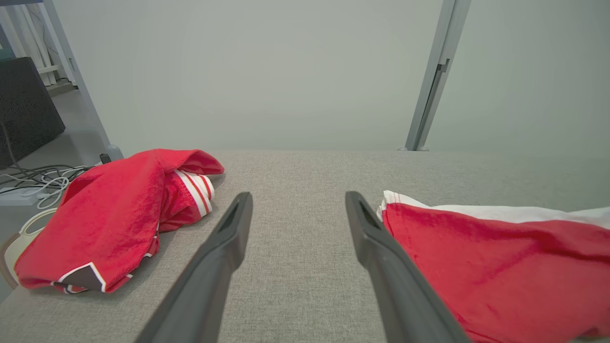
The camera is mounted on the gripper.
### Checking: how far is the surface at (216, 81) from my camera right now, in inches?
25.0 in

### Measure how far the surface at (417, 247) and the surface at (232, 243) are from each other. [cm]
21.1 cm

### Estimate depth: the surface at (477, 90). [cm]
65.8 cm

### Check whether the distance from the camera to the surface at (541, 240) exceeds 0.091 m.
Yes

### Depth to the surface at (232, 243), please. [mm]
80 mm

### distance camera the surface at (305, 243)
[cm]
24.9 cm

